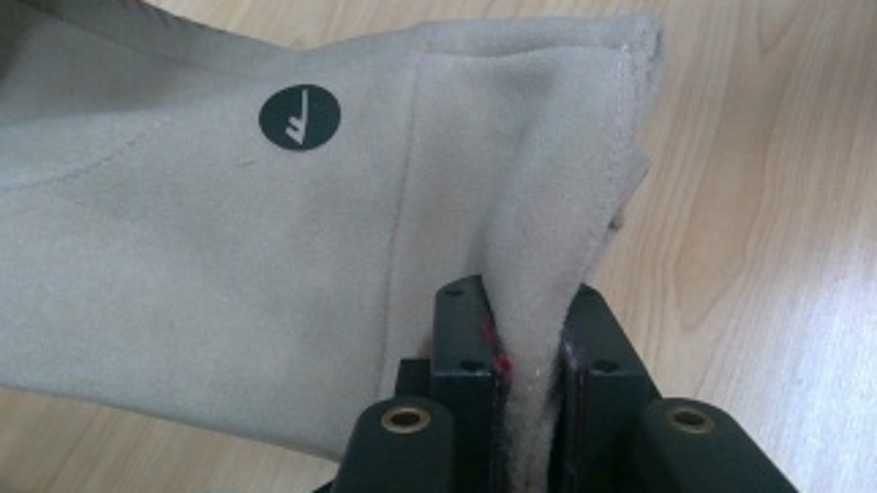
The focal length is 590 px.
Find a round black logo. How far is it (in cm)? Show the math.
Pixel: (298, 118)
Opposite edges: (260, 117), (339, 117)
Size in pixels = 339 - 260 = 79 px
Physical size ~ 2.0 cm
Depth = focal length * physical size / size in pixels = 590 * 2.0 / 79 = 14.9 cm
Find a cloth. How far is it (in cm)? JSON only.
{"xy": [159, 262], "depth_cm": 12.8}
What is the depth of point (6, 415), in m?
0.262
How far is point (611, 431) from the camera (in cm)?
7.6
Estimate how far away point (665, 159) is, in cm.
23.5
